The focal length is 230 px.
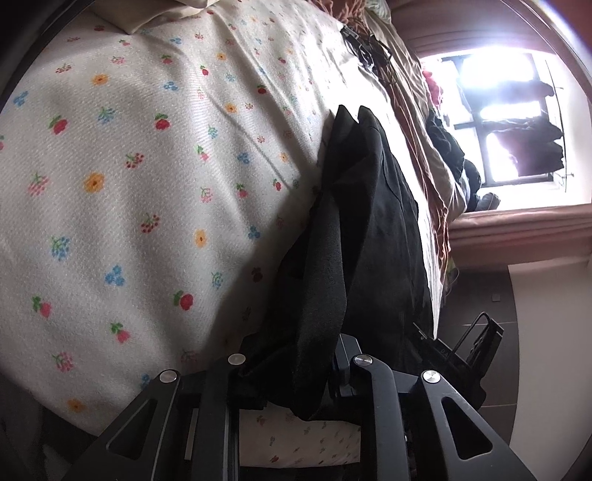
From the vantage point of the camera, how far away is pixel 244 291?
0.101 metres

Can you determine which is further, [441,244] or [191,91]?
[441,244]

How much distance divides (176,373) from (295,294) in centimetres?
6.5

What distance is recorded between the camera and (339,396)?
6.7cm

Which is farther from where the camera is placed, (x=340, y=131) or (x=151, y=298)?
(x=340, y=131)

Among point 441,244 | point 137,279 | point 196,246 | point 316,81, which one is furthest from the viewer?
point 441,244

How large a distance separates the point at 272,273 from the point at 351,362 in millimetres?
60

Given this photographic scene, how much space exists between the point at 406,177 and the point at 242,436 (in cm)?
62.3

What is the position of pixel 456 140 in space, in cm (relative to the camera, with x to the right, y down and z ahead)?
(97.1, -71.7, 100.0)

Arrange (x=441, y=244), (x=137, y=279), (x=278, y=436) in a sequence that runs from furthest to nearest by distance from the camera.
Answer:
(x=441, y=244), (x=278, y=436), (x=137, y=279)

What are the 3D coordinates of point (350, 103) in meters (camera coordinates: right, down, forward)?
(0.080, -0.231, 0.276)

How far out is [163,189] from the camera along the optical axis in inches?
2.77

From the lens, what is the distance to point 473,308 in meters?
1.509

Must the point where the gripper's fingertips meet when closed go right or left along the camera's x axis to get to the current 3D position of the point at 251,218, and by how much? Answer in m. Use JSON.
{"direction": "left", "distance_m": 0.022}

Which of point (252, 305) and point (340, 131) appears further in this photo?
point (340, 131)

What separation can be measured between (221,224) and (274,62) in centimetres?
14.0

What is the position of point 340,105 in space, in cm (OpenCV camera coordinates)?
(4.8, -16.9, 20.7)

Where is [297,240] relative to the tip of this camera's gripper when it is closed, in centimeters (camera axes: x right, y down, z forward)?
(0.0, -4.5, 0.4)

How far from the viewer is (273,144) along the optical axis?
0.125 m

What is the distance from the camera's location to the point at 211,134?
0.089m

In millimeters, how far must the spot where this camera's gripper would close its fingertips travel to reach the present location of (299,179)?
87

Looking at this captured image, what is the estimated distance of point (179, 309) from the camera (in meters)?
0.074

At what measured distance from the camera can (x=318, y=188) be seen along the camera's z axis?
0.159m

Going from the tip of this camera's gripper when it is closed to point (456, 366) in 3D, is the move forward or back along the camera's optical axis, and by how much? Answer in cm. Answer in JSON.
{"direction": "forward", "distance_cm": 7.6}

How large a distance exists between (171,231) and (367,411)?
9.0cm

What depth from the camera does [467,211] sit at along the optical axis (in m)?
1.501

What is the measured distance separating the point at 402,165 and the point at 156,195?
594mm
